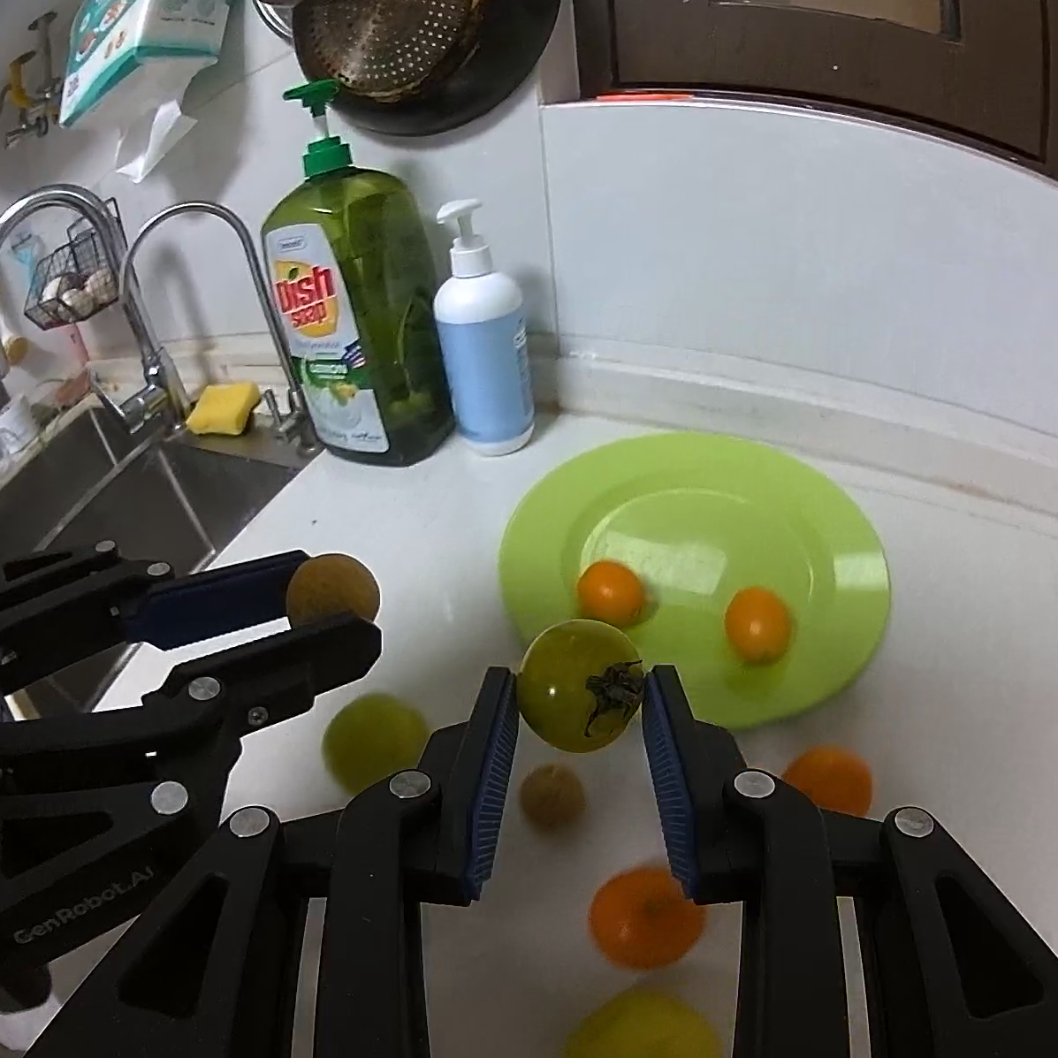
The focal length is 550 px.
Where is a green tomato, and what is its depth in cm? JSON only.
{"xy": [572, 696], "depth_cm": 11.1}
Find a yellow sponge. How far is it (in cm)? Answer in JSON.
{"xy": [222, 408], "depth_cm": 49.8}
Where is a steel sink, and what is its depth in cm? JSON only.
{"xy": [129, 492], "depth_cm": 45.6}
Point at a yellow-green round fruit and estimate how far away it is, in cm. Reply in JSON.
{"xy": [376, 739], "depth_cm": 19.5}
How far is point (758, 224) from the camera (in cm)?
30.4
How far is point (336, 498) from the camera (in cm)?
38.2
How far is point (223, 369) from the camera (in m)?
0.572
